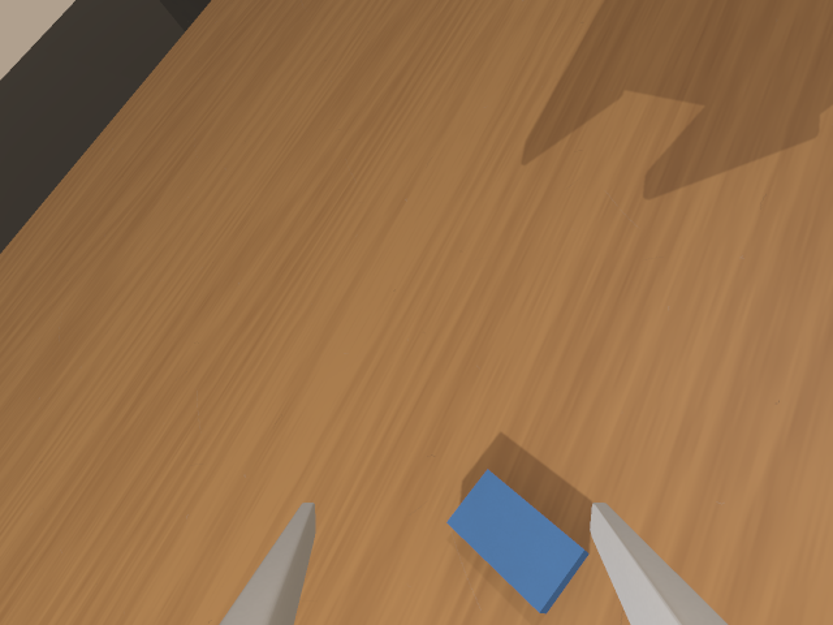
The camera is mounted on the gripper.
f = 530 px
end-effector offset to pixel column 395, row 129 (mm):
left: 23, up: 120 and forward: 335
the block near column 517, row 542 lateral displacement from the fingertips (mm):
right: 35
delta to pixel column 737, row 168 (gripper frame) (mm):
right: 169, up: 85 and forward: 188
